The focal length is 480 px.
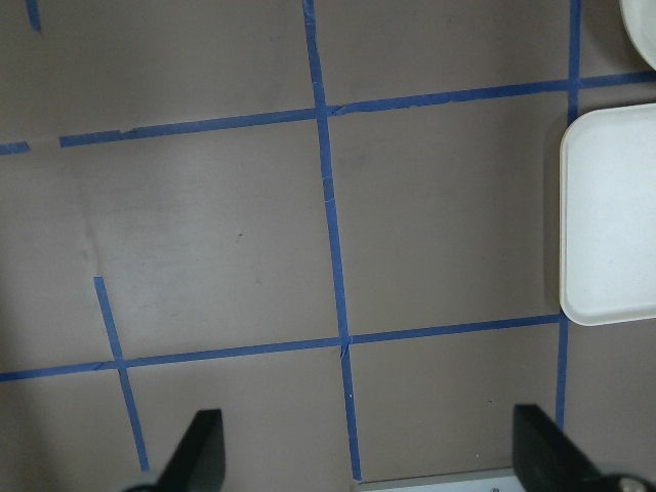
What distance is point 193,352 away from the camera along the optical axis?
1.693 feet

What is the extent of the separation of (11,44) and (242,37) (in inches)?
8.21

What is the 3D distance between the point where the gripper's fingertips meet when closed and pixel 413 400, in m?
0.403

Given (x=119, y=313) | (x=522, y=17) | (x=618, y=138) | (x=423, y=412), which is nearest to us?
(x=522, y=17)

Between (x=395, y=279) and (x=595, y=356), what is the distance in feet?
0.795

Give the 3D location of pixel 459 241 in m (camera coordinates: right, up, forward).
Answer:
(0.132, 0.005, 0.485)

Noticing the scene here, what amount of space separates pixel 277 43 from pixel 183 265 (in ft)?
0.770

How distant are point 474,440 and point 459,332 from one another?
0.462 ft

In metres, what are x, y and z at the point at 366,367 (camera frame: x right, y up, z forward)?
(0.040, -0.133, 0.524)

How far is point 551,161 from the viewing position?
1.519ft

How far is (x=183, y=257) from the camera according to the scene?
0.486 m

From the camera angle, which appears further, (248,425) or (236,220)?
(248,425)

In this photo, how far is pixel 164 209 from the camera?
0.472m

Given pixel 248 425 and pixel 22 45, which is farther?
pixel 248 425

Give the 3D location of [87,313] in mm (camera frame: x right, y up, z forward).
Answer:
(-256, -71, 502)

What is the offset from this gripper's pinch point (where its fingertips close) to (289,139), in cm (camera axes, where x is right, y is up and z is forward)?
(-5.0, 15.9, 29.4)

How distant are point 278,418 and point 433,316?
21.0 cm

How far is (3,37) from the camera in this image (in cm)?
42.4

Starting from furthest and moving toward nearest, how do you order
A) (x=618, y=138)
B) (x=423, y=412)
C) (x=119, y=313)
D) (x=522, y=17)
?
(x=423, y=412) → (x=119, y=313) → (x=618, y=138) → (x=522, y=17)

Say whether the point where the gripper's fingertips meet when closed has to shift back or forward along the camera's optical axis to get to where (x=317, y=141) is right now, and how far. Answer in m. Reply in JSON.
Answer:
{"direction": "forward", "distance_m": 0.294}

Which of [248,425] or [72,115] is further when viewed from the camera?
[248,425]

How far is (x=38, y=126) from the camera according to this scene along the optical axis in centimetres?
44.7

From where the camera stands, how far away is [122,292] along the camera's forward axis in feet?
1.627

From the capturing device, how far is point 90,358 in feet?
1.697

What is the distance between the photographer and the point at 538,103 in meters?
0.447

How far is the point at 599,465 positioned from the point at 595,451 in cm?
2.4

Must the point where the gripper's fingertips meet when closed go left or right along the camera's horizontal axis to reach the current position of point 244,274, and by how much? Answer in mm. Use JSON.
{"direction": "left", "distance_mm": 100}
